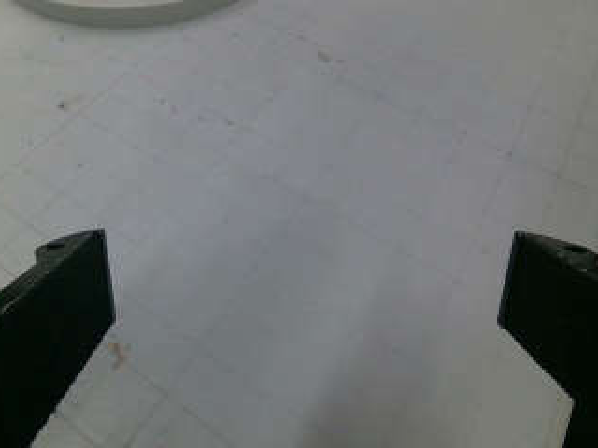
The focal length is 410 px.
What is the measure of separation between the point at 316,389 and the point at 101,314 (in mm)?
84

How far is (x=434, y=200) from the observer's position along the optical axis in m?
0.191

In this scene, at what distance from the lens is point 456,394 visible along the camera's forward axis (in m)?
0.149

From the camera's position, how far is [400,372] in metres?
0.151

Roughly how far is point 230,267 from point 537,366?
0.398ft

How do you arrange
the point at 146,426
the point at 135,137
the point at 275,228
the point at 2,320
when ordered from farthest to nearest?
the point at 135,137
the point at 275,228
the point at 146,426
the point at 2,320

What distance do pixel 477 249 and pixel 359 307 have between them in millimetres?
60

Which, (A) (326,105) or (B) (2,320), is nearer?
(B) (2,320)

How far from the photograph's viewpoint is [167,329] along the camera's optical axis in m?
0.151

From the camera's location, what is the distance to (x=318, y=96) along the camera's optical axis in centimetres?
22.0

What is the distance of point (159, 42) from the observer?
9.22 inches

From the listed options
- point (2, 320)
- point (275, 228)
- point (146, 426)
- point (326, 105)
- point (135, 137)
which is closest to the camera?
point (2, 320)

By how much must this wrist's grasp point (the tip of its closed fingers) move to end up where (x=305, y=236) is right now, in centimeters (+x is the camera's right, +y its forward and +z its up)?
(0.2, 6.2, 0.2)

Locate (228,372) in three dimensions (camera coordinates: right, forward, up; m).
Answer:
(-0.026, 0.145, -0.054)

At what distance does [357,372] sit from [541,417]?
0.064 metres

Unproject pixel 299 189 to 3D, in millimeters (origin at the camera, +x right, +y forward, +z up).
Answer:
(0, 188, 16)

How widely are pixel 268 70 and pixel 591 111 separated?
17.5cm

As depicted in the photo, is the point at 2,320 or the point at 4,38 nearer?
the point at 2,320

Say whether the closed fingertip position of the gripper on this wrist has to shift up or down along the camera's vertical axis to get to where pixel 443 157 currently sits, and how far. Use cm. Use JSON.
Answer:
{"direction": "up", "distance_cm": 4.0}

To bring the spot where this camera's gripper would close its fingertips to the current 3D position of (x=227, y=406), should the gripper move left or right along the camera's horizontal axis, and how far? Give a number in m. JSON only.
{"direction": "left", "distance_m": 0.025}

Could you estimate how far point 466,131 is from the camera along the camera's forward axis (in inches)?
8.44

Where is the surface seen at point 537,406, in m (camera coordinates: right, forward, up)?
(0.084, 0.150, -0.064)

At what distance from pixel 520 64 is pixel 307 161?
0.482 ft

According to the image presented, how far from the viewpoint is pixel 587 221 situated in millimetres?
192

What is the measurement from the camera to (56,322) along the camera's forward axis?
0.073 metres

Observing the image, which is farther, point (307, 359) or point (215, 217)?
point (215, 217)

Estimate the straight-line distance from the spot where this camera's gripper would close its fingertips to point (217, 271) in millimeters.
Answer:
62
